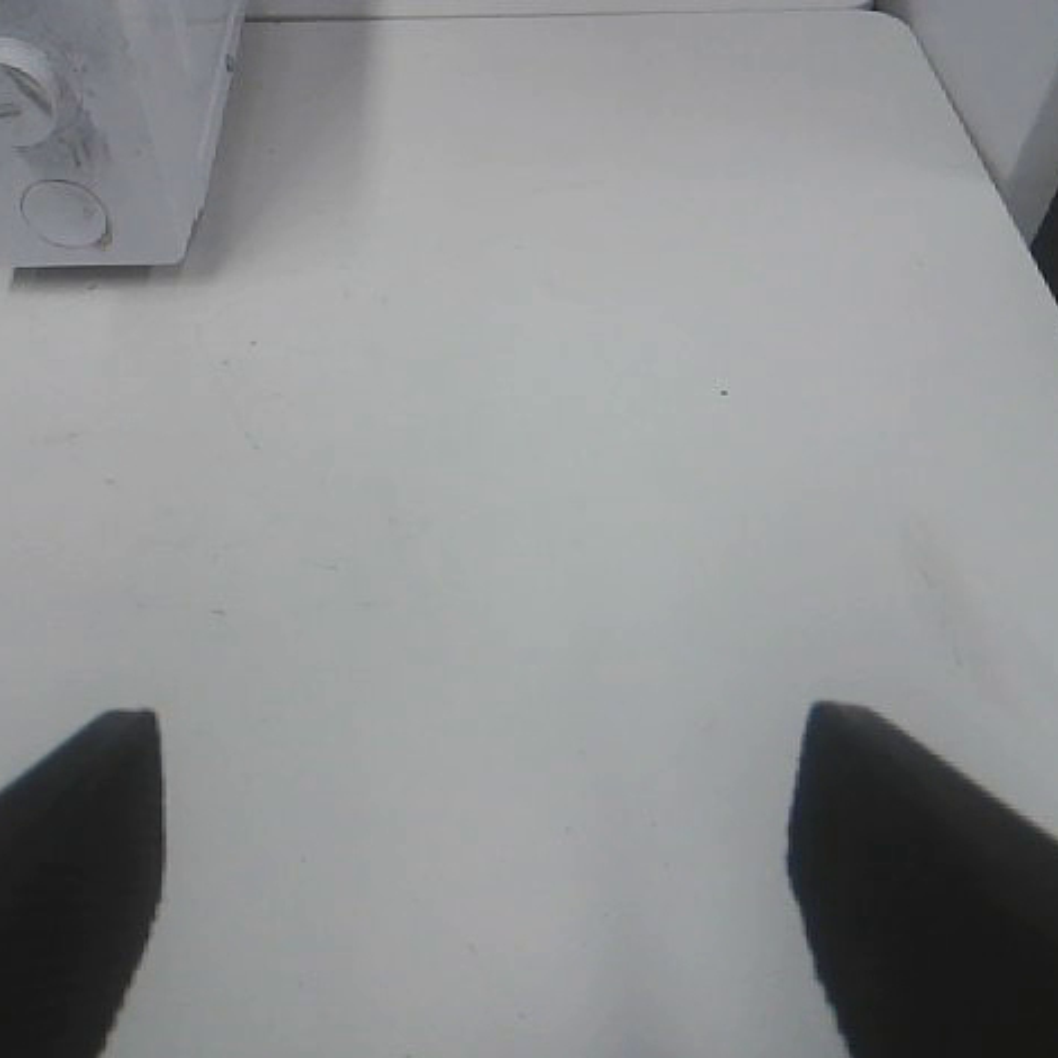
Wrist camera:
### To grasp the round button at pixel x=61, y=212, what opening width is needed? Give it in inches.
1.4 inches.

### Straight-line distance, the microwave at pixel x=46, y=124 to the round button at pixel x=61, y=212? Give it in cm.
5.7 centimetres.

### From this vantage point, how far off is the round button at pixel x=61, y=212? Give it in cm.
48.9 centimetres.

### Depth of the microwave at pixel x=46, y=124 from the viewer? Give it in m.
0.437 metres.

